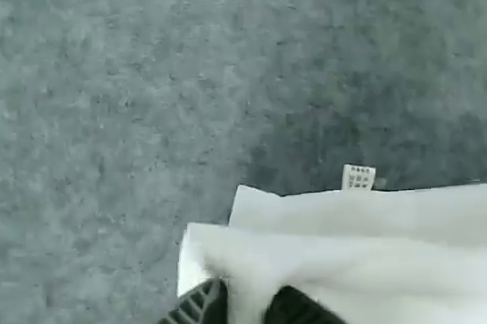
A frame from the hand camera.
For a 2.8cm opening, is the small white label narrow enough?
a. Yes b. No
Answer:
a. Yes
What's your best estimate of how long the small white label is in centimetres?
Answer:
1.6cm
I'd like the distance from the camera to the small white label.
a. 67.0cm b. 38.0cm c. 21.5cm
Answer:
c. 21.5cm
